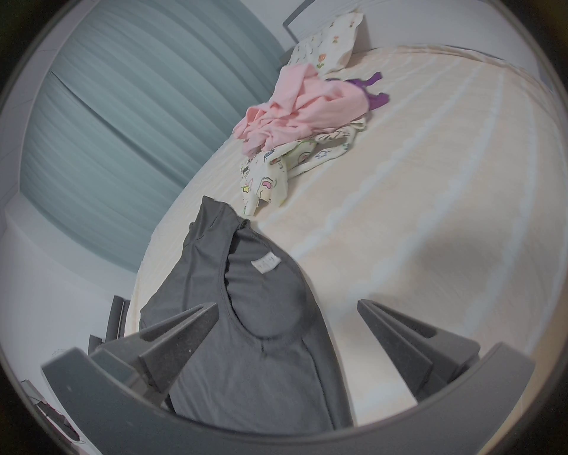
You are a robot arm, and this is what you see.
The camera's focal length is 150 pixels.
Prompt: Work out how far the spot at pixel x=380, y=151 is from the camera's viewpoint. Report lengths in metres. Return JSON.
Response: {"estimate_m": 0.166}

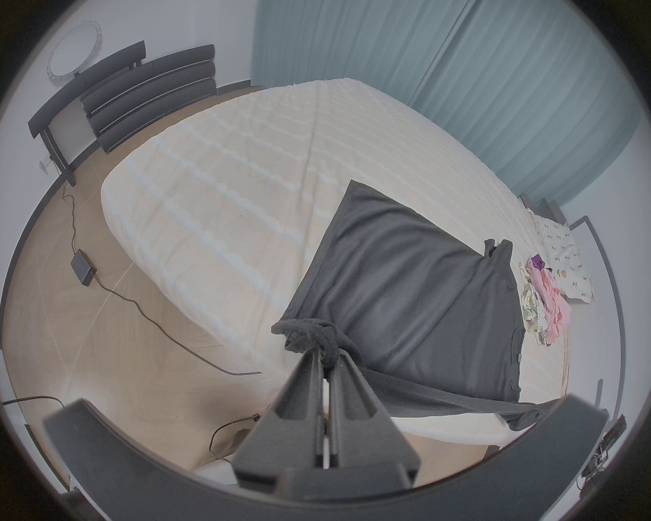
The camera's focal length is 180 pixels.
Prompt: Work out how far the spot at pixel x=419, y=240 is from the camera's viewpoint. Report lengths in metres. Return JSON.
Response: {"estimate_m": 0.306}

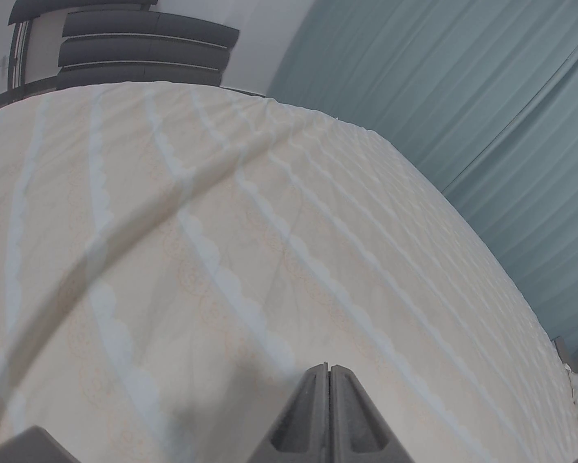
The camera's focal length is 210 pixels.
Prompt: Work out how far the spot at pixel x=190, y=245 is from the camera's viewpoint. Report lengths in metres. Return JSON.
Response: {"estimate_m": 0.151}

